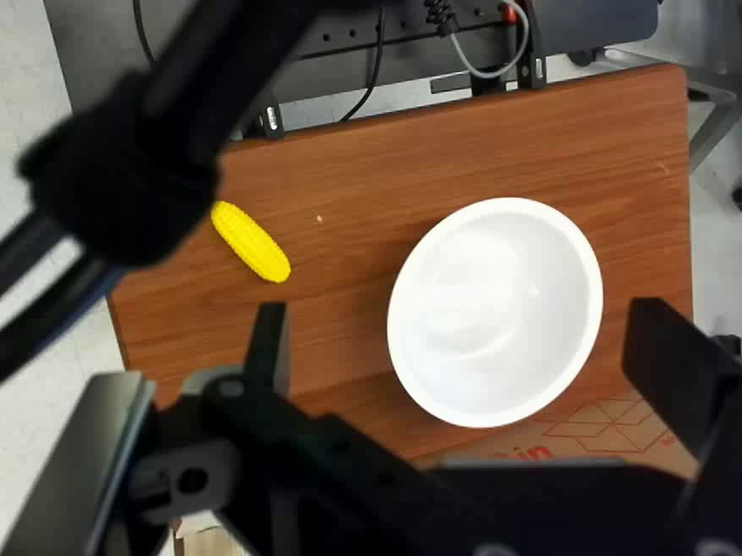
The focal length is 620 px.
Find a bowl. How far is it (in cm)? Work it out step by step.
Pixel: (488, 319)
Edge pixels: (441, 419), (548, 206)
Apparent size = sqrt((548 - 441)^2 + (419 - 206)^2) = 238 px
Actual size ≈ 21.1 cm
Depth = focal length * actual size / apparent size = 620 * 21.1 / 238 = 55.0 cm
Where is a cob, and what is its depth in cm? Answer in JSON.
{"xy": [251, 241], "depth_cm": 53.8}
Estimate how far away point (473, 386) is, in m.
0.587
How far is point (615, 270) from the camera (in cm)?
65.2
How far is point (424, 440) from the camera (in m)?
0.632
